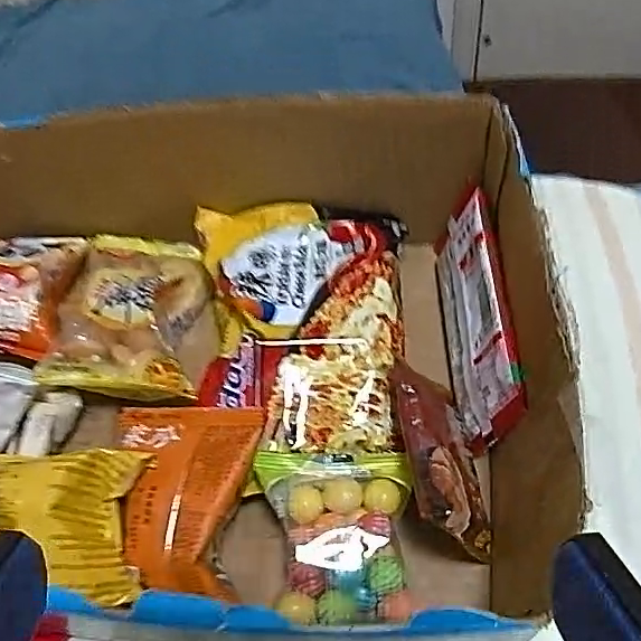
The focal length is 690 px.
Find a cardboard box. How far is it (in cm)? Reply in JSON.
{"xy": [130, 172], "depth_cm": 38.1}
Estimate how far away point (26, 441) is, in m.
0.33
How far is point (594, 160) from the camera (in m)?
1.66
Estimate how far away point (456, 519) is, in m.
0.28
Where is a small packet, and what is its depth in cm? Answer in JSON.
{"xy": [446, 486], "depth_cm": 28.0}
